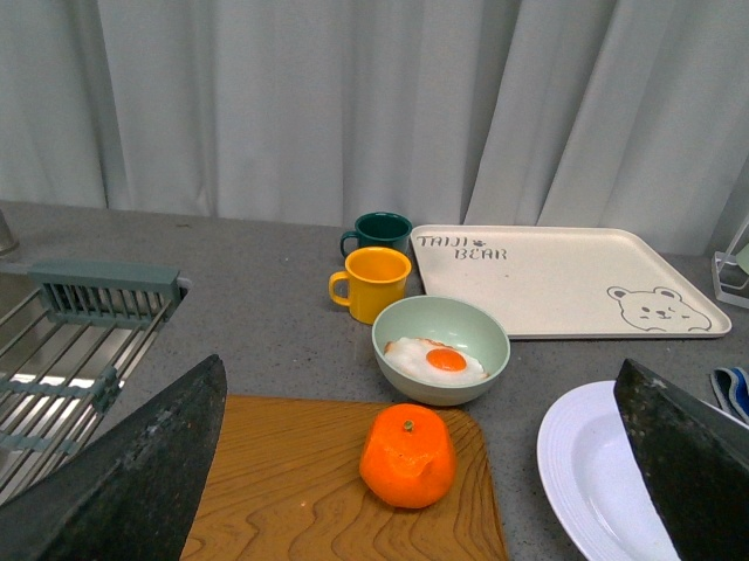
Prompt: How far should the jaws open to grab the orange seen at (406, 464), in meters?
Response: Maybe 0.069 meters.

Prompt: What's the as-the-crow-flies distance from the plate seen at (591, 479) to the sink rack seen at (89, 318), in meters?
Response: It's about 0.646 meters.

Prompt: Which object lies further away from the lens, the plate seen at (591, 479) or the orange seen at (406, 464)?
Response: The plate is further away.

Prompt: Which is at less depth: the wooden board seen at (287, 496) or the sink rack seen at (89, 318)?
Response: The wooden board.

